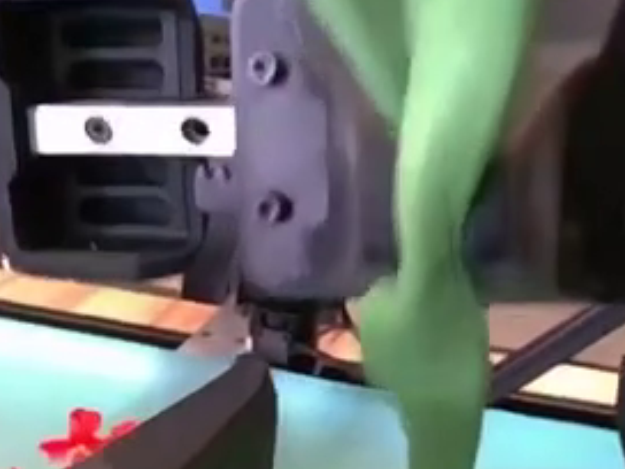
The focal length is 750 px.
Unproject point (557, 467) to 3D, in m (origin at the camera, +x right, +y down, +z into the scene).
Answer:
(0.174, 0.166, 0.510)

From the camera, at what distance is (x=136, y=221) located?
169 millimetres

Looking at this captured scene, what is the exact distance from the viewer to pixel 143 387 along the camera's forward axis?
1.817ft

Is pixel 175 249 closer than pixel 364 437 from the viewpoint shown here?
Yes

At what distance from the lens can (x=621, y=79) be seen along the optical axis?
0.117 metres

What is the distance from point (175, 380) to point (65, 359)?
3.59 inches

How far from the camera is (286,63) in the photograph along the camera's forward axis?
0.130 meters

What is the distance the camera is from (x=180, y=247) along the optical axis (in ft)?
0.539

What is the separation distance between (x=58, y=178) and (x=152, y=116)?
0.030 metres

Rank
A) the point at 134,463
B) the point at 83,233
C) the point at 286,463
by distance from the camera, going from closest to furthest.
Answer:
the point at 134,463 < the point at 83,233 < the point at 286,463

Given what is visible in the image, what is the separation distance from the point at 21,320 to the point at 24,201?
1.788ft

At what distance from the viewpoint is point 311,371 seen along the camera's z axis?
1.925 feet

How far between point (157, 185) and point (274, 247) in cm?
4.1

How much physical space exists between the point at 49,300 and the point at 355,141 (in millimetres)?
648

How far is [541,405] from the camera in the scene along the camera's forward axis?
56.4cm

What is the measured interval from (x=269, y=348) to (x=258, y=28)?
0.467 meters

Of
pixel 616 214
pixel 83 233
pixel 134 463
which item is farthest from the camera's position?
pixel 83 233

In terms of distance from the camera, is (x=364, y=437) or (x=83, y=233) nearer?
(x=83, y=233)

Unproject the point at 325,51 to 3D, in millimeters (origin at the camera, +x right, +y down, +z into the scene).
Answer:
(2, -31, 127)

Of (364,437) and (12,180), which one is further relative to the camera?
(364,437)

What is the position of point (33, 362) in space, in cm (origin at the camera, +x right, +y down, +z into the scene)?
(-21.1, 9.8, 58.7)

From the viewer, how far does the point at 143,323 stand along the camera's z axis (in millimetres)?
693

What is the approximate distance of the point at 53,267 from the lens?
0.163 meters
